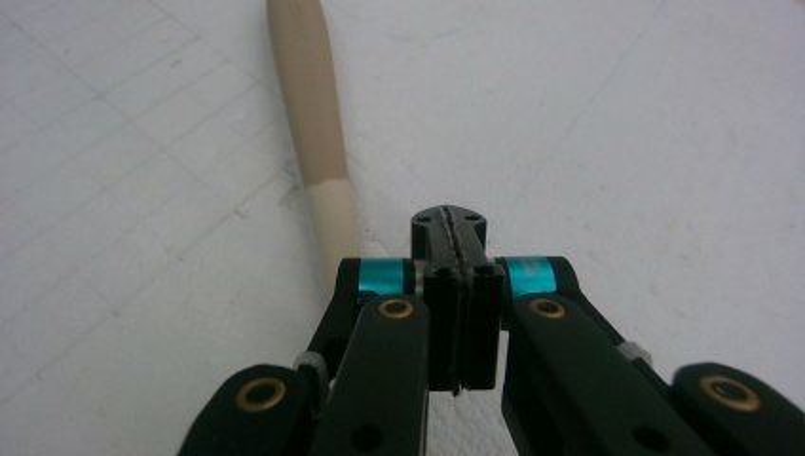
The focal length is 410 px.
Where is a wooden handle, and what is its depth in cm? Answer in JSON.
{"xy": [297, 25], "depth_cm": 18.1}
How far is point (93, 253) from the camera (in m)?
0.134
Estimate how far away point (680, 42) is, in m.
0.217
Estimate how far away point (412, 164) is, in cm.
16.3
